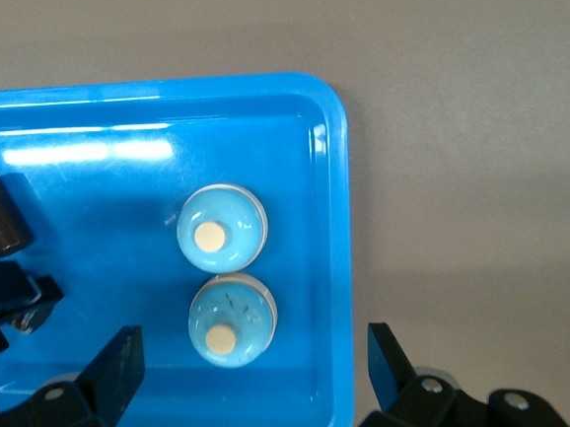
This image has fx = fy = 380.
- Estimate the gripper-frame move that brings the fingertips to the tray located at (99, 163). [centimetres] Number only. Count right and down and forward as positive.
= -12.7, -6.6, 13.9
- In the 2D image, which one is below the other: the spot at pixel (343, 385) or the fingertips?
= the spot at pixel (343, 385)
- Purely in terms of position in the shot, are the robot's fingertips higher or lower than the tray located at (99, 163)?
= lower
